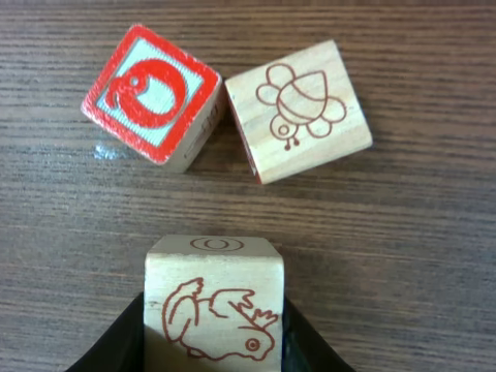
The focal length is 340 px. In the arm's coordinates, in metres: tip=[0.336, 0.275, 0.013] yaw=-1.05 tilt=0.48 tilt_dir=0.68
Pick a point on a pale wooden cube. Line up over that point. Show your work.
Pale wooden cube: pixel (214, 275)
Going straight down, the gripper lands at: (212, 308)
Error right in the picture ≈ 0.003 m
Error up in the picture ≈ 0.015 m
Picture right, in the arm's axes = (cos(yaw), sin(yaw)) = (cos(-1.05), sin(-1.05)) = (0.498, -0.867)
Picture up, in the arm's axes = (-sin(yaw), cos(yaw)) = (0.867, 0.498)
Move = error right · picture right + error up · picture up = 0.003 · (0.498, -0.867) + 0.015 · (0.867, 0.498) = (0.014, 0.005) m
Target = tip + move = (0.336, 0.275) + (0.014, 0.005) = (0.350, 0.280) m
Length of the move = √(0.014² + 0.005²) = 0.015 m
Already lined up (within 0.02 m)? 0.015 < 0.02, so yes
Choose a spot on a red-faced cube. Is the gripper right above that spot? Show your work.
Red-faced cube: pixel (155, 99)
Going straight down, the gripper lands at: (212, 308)
Error right in the picture ≈ -0.015 m
Error up in the picture ≈ 0.058 m
Picture right, in the arm's axes = (cos(yaw), sin(yaw)) = (cos(-1.05), sin(-1.05)) = (0.498, -0.867)
Picture up, in the arm's axes = (-sin(yaw), cos(yaw)) = (0.867, 0.498)
Move = error right · picture right + error up · picture up = -0.015 · (0.498, -0.867) + 0.058 · (0.867, 0.498) = (0.043, 0.042) m
Target = tip + move = (0.336, 0.275) + (0.043, 0.042) = (0.379, 0.317) m
Length of the move = √(0.043² + 0.042²) = 0.060 m
Lined up (within 0.02 m)? 0.060 ≥ 0.02, so no
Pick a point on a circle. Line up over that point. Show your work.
Circle: pixel (251, 342)
Going straight down, the gripper lands at: (212, 308)
Error right in the picture ≈ 0.011 m
Error up in the picture ≈ -0.001 m
Picture right, in the arm's axes = (cos(yaw), sin(yaw)) = (cos(-1.05), sin(-1.05)) = (0.498, -0.867)
Picture up, in the arm's axes = (-sin(yaw), cos(yaw)) = (0.867, 0.498)
Move = error right · picture right + error up · picture up = 0.011 · (0.498, -0.867) + (-0.001) · (0.867, 0.498) = (0.005, -0.010) m
Target = tip + move = (0.336, 0.275) + (0.005, -0.010) = (0.341, 0.265) m
Length of the move = √(0.005² + (-0.010)²) = 0.011 m
Already lined up (within 0.02 m)? 0.011 < 0.02, so yes
